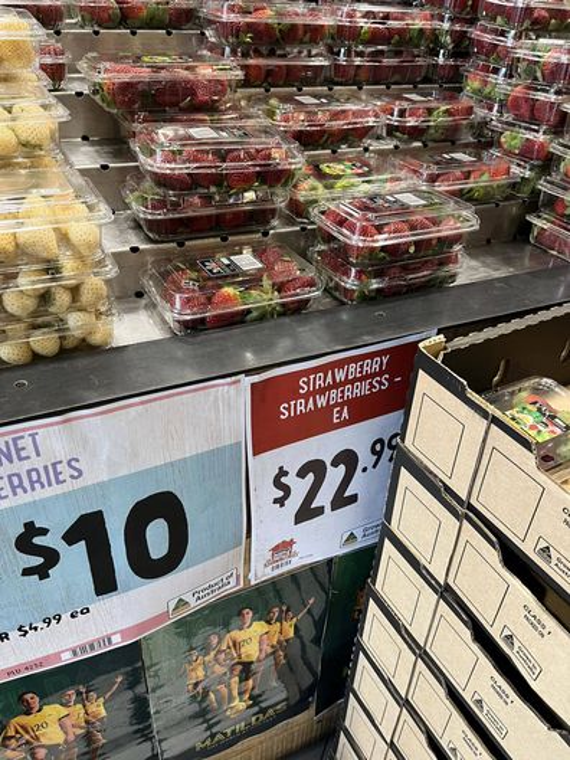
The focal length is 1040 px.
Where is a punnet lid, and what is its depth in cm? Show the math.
Pixel: (229, 281)
Endpoints: (147, 290), (315, 274)
Span in the image = sqrt((315 - 147)^2 + (290 - 274)^2) = 169 px
Actual span ≈ 17.9 cm
Depth = focal length * actual span / span in the image = 1040 * 17.9 / 169 = 110.2 cm
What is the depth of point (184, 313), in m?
1.055
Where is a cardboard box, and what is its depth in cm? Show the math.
Pixel: (422, 514)
Endpoints: (397, 448), (444, 582)
Span in the image = sqrt((444 - 397)^2 + (582 - 448)^2) = 142 px
Actual span ≈ 13.9 cm
Depth = focal length * actual span / span in the image = 1040 * 13.9 / 142 = 101.8 cm
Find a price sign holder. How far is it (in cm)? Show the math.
Pixel: (324, 452)
Endpoints: (272, 576), (370, 346)
Span in the image = sqrt((370 - 272)^2 + (576 - 346)^2) = 250 px
Actual span ≈ 26.9 cm
Depth = focal length * actual span / span in the image = 1040 * 26.9 / 250 = 111.9 cm
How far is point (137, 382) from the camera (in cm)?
98.1
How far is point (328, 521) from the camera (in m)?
1.185
